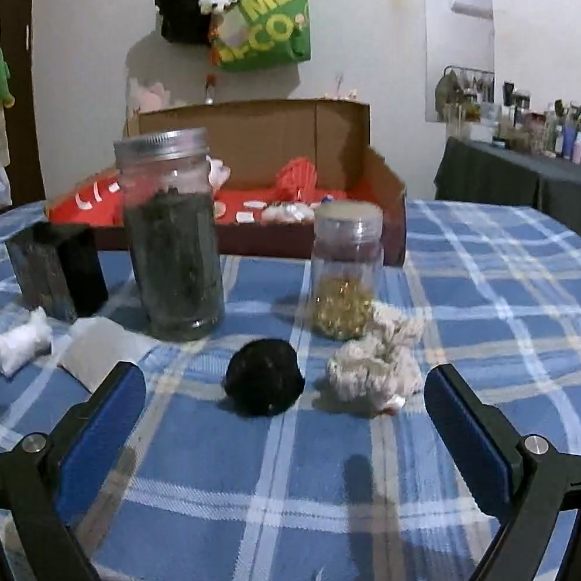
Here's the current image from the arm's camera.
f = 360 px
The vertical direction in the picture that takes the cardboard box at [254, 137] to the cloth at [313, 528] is down.
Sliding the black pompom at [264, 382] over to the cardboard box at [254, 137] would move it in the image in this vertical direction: up.
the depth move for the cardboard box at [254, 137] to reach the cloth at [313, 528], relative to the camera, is closer
